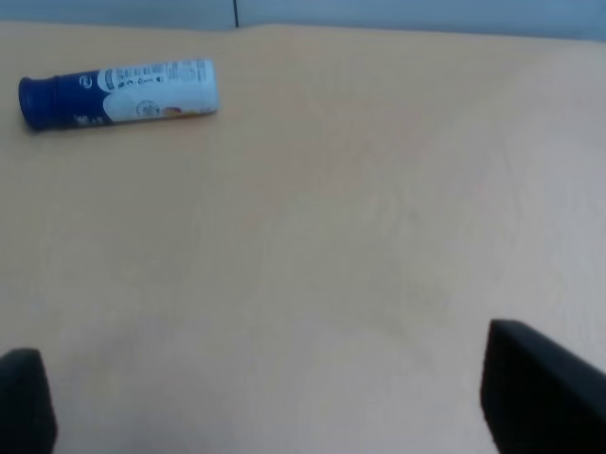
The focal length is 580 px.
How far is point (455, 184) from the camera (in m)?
0.518
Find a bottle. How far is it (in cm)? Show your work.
Position in the image: (171, 89)
Endpoints: (21, 106), (214, 84)
Span in pixels = √((214 - 21)² + (106 - 84)²) = 194 px
Real span ≈ 17.4 cm
Depth = focal length × real span / span in pixels = 580 × 17.4 / 194 = 52.0 cm
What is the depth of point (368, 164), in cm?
53.4
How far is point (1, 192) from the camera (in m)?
0.509
